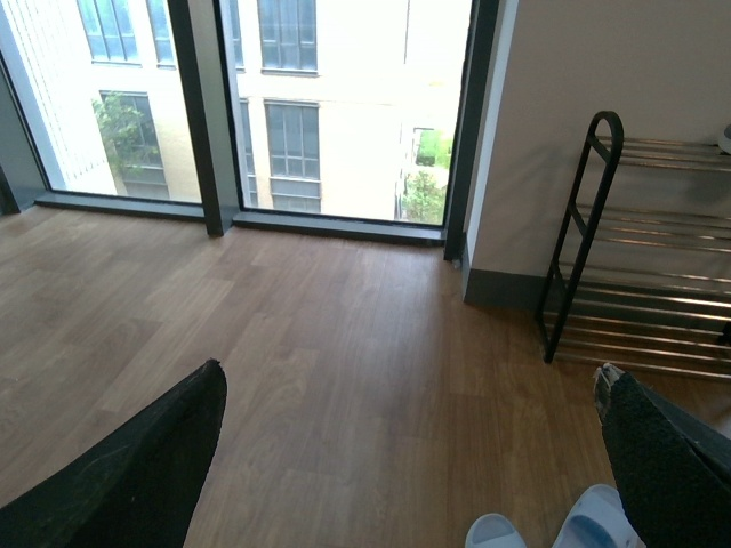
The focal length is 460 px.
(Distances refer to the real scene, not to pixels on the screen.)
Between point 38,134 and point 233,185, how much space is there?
2.629ft

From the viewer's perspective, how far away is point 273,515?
0.685 m

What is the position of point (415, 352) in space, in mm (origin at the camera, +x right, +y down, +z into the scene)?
(109, 156, 992)

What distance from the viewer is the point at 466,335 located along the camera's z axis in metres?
1.044

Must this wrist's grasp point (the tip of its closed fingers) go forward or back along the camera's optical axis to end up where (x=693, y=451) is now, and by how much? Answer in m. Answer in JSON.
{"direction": "back", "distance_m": 0.029}

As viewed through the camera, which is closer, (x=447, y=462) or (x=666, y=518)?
(x=666, y=518)

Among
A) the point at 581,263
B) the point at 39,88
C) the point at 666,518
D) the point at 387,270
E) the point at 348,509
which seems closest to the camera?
the point at 666,518

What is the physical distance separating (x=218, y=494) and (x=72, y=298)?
72.9 centimetres

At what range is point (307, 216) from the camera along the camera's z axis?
1566 mm

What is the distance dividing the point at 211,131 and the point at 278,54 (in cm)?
30.7

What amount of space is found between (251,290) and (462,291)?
1.808 ft

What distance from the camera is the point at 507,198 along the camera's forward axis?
3.337 ft

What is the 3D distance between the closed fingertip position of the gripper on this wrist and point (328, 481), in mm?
702

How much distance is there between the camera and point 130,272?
1257mm

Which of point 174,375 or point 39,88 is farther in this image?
point 39,88

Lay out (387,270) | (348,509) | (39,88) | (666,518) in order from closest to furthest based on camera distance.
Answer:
(666,518) < (348,509) < (387,270) < (39,88)

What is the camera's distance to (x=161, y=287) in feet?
3.912

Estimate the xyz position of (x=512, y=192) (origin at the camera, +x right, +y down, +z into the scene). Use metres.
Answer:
(0.326, -0.195, 1.009)

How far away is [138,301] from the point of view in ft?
3.725

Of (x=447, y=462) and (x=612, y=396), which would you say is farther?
(x=447, y=462)

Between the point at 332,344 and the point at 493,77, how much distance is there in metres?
0.689

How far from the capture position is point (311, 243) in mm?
1420

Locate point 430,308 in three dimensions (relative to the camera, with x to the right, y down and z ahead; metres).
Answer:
(0.161, 0.071, 1.134)

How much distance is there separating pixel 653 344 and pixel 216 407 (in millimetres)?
1179

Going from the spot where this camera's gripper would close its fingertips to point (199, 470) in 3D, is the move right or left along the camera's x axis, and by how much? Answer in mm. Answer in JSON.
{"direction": "left", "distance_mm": 41}

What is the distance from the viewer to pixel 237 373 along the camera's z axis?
3.057 ft

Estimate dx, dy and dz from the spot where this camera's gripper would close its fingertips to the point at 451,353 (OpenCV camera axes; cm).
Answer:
(17.9, 13.7, 88.7)
